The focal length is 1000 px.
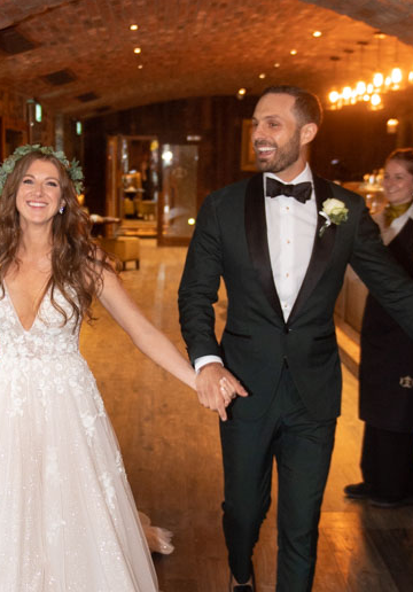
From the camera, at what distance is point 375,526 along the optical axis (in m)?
4.66

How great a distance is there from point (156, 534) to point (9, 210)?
171cm

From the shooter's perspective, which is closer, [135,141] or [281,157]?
[281,157]

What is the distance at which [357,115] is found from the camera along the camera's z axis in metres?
20.5

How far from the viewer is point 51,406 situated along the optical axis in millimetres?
3012

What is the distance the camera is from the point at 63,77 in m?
14.3

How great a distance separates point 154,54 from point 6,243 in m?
11.1

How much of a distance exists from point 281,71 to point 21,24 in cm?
806

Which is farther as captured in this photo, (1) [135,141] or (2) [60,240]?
(1) [135,141]

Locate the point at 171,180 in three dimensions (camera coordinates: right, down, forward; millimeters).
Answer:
(-770, -2492, 21867)

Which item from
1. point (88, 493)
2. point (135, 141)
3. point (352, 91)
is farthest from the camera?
point (135, 141)

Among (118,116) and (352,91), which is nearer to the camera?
(352,91)

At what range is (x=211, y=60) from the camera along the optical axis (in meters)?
15.0

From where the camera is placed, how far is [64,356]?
3092 millimetres

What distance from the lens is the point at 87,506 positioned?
2.99 metres

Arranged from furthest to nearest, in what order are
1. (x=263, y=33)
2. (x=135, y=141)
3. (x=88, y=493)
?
(x=135, y=141), (x=263, y=33), (x=88, y=493)

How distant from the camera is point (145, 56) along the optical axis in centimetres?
1389

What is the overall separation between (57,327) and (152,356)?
1.00 feet

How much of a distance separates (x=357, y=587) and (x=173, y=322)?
6.38 m

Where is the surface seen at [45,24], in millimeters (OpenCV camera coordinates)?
(-1605, -2688, 10014)

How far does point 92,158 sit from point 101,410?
19.4 m

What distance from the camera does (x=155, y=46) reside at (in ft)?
42.4

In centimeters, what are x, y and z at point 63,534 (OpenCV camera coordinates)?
(-43, 71, 294)
